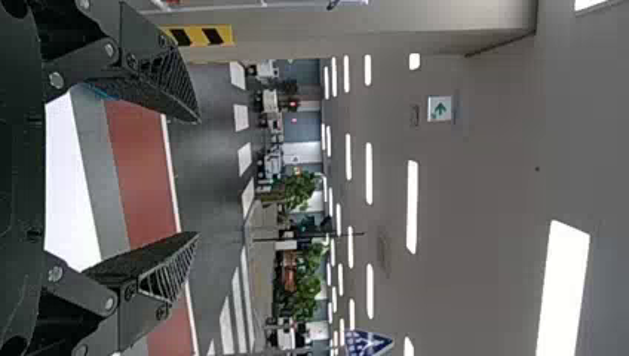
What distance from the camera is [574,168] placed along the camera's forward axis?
5.855 feet

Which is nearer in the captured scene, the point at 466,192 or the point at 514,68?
the point at 514,68

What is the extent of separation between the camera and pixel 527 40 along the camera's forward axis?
208.5 centimetres

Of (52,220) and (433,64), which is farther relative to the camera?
(433,64)

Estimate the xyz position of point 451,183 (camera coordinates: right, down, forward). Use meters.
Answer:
(1.382, 0.066, 3.234)

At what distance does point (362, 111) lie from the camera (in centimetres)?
706.9

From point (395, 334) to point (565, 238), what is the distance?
168.73 inches

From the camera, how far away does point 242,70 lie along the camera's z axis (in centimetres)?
803.4

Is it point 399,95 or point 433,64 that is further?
point 399,95

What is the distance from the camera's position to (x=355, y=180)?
26.884 feet

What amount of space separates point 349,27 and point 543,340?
92.37 inches

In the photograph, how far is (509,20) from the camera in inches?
77.94

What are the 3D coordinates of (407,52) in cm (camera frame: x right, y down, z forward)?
(75.7, -101.6, 262.0)

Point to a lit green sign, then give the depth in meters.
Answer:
(441, 109), 3.014 meters

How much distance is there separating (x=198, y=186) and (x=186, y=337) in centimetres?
165.2

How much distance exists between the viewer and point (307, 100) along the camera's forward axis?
12117 mm

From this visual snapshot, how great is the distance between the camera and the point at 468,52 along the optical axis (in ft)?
8.721

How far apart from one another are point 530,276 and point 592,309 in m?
0.476
